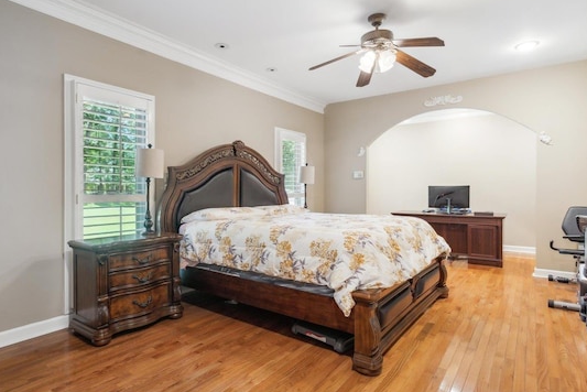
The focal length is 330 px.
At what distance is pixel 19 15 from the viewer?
256 cm

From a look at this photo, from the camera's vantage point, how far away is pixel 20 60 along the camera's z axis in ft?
8.40

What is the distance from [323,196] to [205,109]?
10.6 ft

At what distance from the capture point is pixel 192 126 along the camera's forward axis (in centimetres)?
401

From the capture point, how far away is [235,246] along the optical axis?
9.91 ft

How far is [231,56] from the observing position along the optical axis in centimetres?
412

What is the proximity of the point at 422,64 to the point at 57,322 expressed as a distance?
13.4ft

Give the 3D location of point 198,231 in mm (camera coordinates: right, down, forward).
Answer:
(-961, 359, 3325)

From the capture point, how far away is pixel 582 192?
14.9ft

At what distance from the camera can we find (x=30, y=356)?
2.35 meters

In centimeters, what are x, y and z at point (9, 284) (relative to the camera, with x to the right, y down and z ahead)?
(-223, 69, 252)

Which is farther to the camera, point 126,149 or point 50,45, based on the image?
point 126,149

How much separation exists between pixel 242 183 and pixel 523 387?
3399 mm

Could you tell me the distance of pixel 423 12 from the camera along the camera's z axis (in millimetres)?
3165

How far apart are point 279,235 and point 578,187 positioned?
4253 mm

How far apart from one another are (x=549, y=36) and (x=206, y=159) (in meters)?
4.08

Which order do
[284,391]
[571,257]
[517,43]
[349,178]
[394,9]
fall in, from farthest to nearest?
[349,178]
[571,257]
[517,43]
[394,9]
[284,391]

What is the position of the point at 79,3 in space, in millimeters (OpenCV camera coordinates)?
(-1896, -1705, 2830)

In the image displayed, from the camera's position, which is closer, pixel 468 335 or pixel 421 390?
pixel 421 390

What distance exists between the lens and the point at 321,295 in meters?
2.53

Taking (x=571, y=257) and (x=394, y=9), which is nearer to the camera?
(x=394, y=9)

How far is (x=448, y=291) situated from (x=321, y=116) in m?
3.94

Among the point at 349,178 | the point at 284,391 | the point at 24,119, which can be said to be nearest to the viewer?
the point at 284,391
